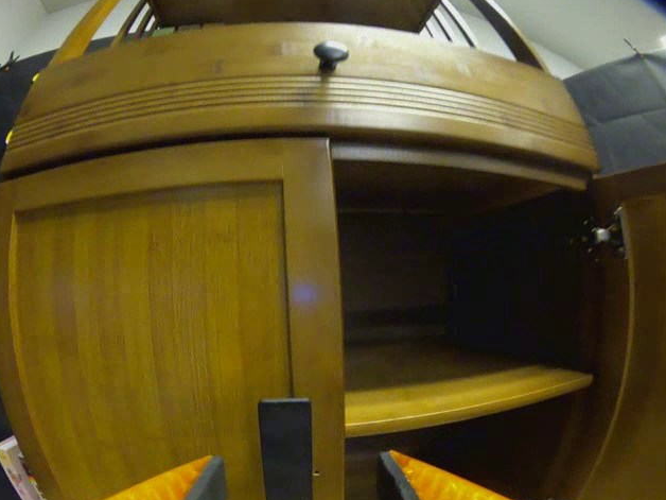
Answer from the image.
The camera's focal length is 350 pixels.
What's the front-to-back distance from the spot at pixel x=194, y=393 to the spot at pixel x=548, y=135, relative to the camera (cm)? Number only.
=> 7.0
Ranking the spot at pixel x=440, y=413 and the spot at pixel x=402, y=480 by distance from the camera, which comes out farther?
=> spot at pixel x=440, y=413
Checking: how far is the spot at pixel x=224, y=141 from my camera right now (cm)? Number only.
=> 21.2
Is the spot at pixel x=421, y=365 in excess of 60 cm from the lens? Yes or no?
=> No
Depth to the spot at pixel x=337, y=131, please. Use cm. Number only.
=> 22.2
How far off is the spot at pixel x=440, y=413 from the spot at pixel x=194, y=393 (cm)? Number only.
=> 18.7
